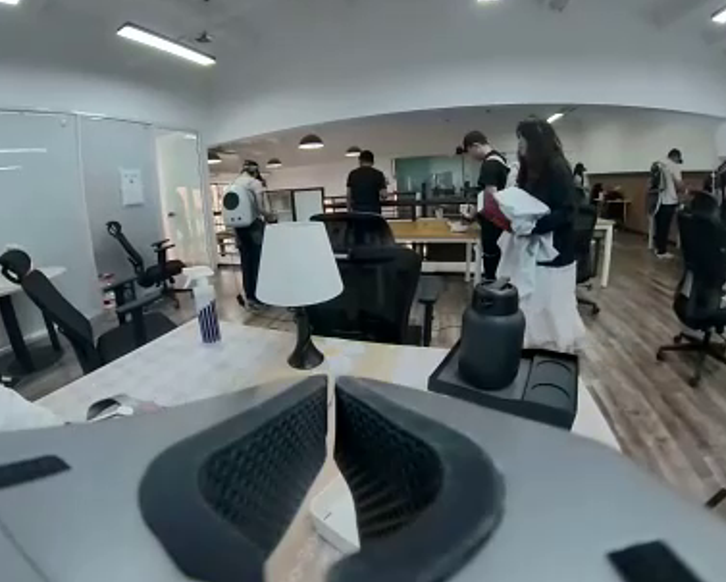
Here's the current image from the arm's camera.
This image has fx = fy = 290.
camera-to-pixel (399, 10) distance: 2.6 m
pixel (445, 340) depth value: 2.3 m
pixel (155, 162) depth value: 3.1 m
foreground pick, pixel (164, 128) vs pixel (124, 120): pixel (124, 120)
